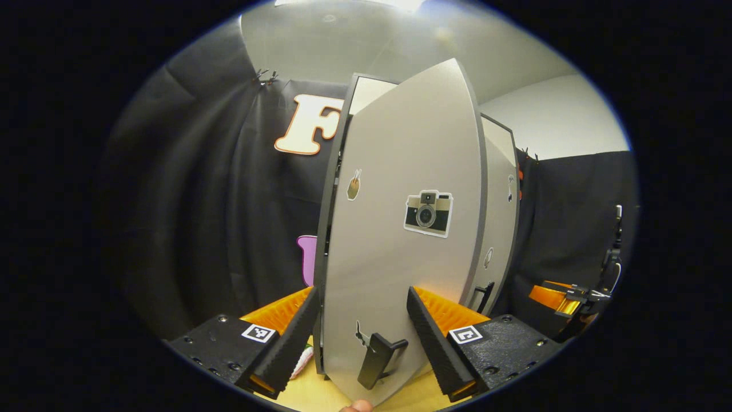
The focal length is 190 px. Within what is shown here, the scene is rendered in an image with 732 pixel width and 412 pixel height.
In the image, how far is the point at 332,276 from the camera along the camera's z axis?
304 millimetres

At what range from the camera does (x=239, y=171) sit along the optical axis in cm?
57.6

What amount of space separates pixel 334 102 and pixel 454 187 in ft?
2.55

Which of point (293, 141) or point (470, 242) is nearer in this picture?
point (470, 242)

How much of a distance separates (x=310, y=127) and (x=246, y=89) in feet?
1.31

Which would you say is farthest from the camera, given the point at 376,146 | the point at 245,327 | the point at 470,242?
the point at 376,146

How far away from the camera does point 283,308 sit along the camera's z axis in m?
0.10

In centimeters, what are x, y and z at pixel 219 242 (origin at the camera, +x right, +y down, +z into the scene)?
(-53.1, 14.2, 49.8)

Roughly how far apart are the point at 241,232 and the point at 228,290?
283 mm

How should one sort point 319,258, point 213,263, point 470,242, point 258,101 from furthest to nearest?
point 258,101
point 213,263
point 319,258
point 470,242

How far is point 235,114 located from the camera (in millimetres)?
503

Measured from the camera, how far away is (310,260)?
64.8cm

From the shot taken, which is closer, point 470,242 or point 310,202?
point 470,242

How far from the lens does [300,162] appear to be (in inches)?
25.40

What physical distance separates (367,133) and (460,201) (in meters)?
0.21

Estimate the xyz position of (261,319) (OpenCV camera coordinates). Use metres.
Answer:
(-0.064, 0.078, 0.079)

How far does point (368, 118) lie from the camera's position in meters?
0.29

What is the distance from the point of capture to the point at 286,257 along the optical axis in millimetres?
650

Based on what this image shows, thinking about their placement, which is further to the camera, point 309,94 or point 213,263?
point 309,94

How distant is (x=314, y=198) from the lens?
0.66 m

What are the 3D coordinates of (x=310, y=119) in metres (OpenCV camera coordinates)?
(-0.228, -0.417, 0.653)

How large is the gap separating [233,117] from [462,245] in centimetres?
83.7

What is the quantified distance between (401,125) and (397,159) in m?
0.05
